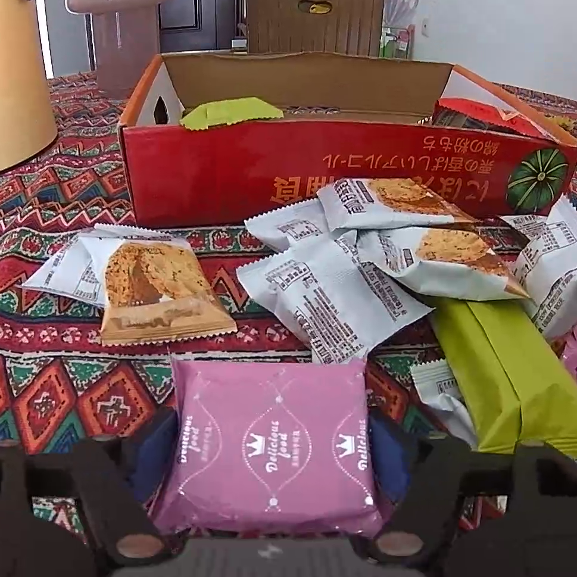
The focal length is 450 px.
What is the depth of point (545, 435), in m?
0.129
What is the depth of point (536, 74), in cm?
99.4
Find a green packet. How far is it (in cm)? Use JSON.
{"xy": [233, 111], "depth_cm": 23.3}
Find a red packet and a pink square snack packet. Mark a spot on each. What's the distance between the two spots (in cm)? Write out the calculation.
Red packet: pixel (485, 115), depth ≈ 25.5 cm
Pink square snack packet: pixel (274, 438), depth ≈ 12.5 cm
Offset across the image ≈ 21.9 cm
Depth offset = 25.5 − 12.5 = 13.0 cm
Distance = √(offset across the image² + depth offset²) = √(21.9² + 13.0²) = 25.5 cm
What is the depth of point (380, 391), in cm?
17.9
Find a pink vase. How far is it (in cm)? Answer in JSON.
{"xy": [122, 11], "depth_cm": 43.4}
